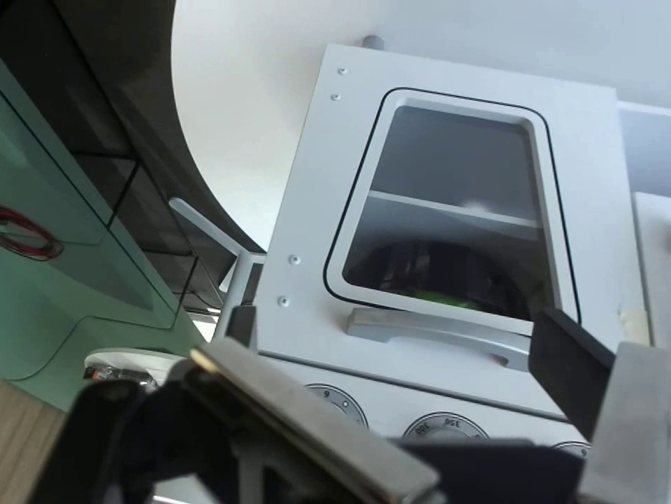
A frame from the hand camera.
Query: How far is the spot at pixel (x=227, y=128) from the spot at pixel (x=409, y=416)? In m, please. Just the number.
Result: 0.54
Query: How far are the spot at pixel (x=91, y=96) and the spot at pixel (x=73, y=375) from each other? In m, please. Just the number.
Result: 1.47
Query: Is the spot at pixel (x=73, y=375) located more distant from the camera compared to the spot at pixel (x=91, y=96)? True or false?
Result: True.
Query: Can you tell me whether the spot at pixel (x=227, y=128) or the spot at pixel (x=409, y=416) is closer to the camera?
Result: spot at pixel (x=409, y=416)
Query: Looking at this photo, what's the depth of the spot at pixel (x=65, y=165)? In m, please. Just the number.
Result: 1.54
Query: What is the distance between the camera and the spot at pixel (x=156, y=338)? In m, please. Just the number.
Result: 2.45
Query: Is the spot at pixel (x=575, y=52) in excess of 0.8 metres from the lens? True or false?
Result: False.
